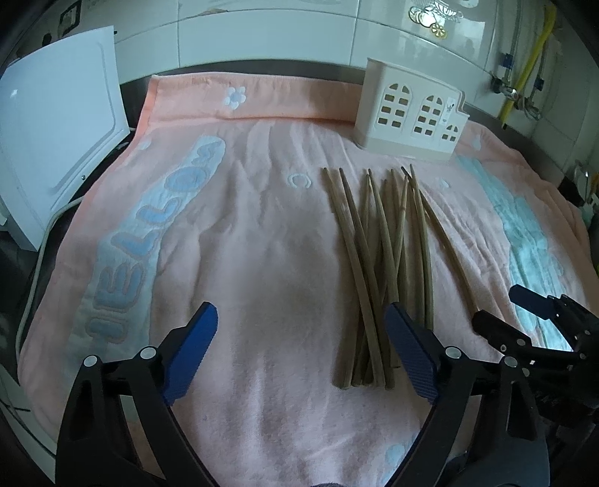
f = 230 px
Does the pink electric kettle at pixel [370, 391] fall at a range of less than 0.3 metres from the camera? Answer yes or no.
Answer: I don't see any pink electric kettle in this image.
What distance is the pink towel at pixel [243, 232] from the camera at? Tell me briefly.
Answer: Maybe 0.198 metres.
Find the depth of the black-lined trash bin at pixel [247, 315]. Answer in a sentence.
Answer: I don't see the black-lined trash bin anywhere in the frame.
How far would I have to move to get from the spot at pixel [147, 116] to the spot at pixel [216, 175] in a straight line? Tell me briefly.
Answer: Estimated: 0.253 metres.
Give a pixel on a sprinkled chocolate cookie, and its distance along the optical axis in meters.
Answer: I can't see the sprinkled chocolate cookie here.
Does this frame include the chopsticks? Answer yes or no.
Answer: Yes
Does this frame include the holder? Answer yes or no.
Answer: Yes
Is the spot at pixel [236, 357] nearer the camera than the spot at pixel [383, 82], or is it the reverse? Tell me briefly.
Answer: Going with the spot at pixel [236, 357].
